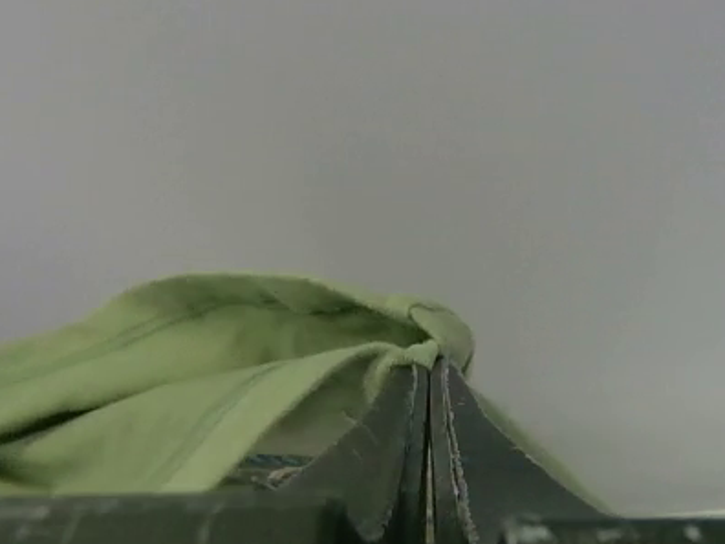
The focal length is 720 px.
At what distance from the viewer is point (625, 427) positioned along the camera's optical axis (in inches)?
24.49

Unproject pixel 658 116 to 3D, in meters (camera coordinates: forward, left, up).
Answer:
(0.421, -0.179, 0.094)

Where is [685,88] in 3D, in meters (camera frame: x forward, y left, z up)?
(0.406, -0.189, 0.107)

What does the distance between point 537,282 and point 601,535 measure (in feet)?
1.709

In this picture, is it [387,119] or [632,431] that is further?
[632,431]

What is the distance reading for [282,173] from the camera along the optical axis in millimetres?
538

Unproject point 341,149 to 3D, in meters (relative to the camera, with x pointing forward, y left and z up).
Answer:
(0.507, 0.014, 0.085)

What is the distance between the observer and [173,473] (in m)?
0.230

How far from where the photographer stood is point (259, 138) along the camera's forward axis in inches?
20.56

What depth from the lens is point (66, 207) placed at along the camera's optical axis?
633mm

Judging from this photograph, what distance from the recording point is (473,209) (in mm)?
510

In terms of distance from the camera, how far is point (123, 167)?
1.903 ft

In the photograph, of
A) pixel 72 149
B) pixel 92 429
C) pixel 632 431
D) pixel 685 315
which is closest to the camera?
pixel 92 429

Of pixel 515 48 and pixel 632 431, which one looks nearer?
pixel 515 48

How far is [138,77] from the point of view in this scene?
0.516 metres

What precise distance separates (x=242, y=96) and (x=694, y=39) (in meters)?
0.289

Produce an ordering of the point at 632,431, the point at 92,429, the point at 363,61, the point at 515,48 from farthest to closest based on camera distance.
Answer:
the point at 632,431 → the point at 363,61 → the point at 515,48 → the point at 92,429

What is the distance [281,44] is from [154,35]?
0.290ft

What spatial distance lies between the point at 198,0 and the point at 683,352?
0.430 m

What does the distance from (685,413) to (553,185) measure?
25.6 cm

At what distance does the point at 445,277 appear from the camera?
1.843 feet

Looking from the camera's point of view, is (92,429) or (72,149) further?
(72,149)

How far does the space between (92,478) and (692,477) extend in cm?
57.6
